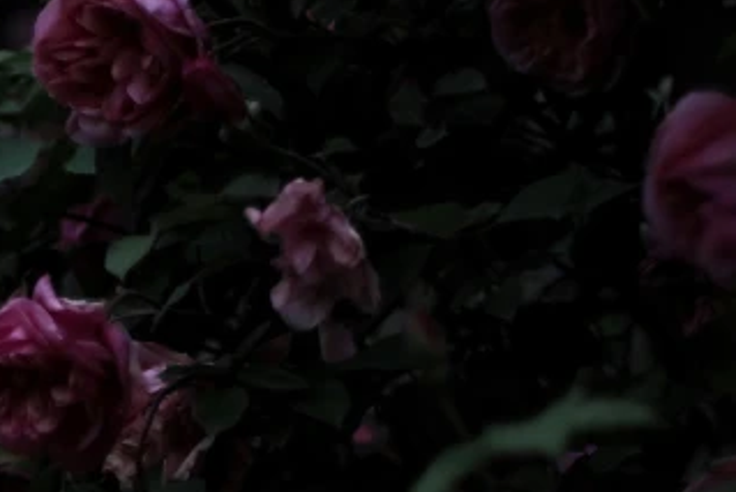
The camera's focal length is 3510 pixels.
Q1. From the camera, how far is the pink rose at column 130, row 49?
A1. 120.4 cm.

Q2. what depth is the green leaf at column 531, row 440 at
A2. 99.0 cm.

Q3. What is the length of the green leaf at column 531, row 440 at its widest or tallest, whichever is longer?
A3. 6.9 cm.

